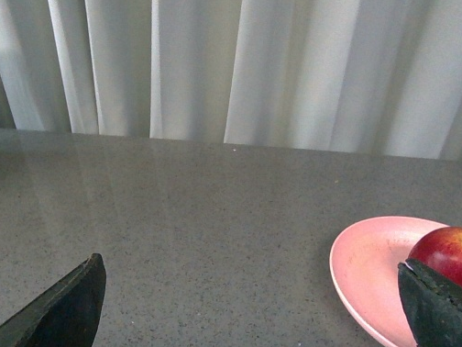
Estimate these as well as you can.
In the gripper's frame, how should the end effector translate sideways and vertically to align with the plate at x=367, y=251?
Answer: right 181mm, down 221mm
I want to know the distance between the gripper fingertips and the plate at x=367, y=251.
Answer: roughly 399mm
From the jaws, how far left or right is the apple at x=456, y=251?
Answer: right 236mm
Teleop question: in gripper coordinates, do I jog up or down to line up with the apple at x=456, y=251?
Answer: down
